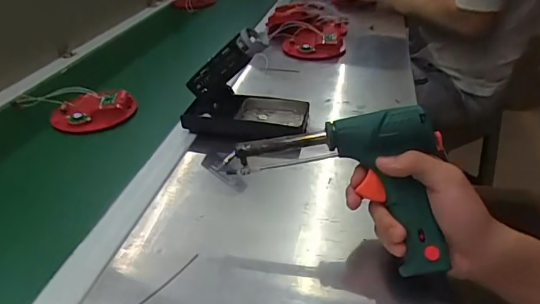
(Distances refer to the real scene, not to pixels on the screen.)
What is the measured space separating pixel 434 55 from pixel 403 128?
772 mm

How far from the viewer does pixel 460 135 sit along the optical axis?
1062mm

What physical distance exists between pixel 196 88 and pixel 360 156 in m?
0.289

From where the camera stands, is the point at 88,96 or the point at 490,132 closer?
the point at 88,96

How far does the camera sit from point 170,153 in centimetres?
57.7

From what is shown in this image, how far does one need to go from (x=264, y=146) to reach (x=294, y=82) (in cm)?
49.2

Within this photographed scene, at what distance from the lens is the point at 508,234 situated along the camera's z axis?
0.342 metres

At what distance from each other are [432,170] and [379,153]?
47 millimetres

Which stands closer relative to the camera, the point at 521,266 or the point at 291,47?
the point at 521,266

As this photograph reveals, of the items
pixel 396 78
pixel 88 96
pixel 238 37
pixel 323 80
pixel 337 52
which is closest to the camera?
pixel 238 37

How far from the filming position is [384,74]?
0.979 m

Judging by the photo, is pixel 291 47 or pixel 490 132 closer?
pixel 291 47

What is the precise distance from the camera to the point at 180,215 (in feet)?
1.451

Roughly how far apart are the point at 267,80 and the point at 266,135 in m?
0.261

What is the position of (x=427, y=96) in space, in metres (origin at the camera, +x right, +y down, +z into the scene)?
(0.409, -0.143, 1.088)

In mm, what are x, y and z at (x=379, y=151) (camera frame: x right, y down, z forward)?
(95, 0, 365)

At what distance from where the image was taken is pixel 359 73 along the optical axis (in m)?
0.913

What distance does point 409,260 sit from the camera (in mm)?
346

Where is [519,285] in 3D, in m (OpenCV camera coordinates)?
(0.205, 0.109, 0.344)

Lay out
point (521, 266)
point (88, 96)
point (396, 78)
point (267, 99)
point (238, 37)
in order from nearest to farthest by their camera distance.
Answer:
point (521, 266) < point (238, 37) < point (267, 99) < point (88, 96) < point (396, 78)

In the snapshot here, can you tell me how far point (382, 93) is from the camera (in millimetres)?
1039

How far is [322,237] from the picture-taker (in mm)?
402

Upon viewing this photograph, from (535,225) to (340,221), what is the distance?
41.51 inches
